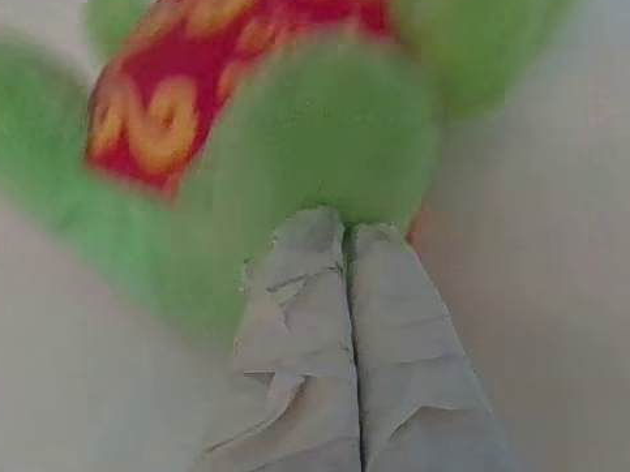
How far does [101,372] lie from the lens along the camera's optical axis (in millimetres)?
190

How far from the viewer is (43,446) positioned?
17.9cm

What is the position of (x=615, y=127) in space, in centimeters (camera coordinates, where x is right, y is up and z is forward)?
(8.2, 3.0, 24.1)

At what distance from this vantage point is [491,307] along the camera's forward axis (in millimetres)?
202

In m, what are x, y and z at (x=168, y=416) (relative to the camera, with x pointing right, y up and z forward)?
(-0.032, -0.040, 0.183)

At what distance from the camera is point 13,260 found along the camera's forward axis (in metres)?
0.21

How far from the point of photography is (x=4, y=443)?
0.586ft

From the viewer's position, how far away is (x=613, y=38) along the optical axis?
0.27 metres

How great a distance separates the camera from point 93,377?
0.621 feet

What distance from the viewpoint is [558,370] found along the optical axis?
192 millimetres

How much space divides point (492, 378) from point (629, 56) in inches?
4.79

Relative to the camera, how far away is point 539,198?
0.736 ft

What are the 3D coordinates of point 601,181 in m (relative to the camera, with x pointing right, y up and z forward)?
(0.074, 0.014, 0.228)
